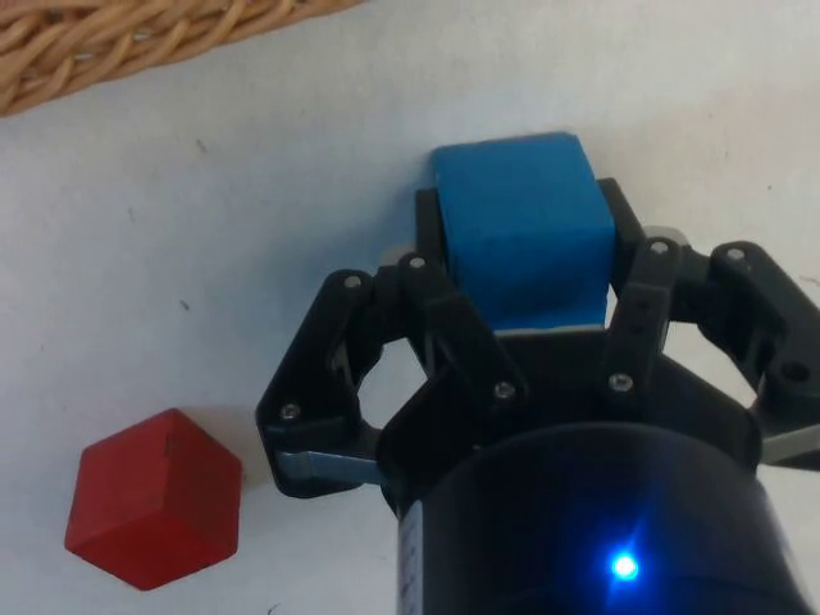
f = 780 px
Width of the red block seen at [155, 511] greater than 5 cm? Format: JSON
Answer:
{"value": true}
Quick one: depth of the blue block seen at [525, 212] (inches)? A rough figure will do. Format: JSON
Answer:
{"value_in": 9}
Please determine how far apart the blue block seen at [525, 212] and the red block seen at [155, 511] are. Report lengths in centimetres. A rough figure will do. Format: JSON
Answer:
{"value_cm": 18}
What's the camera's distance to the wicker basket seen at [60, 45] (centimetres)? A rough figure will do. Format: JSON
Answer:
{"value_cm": 16}
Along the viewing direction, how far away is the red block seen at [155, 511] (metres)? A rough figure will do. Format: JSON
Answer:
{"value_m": 0.30}
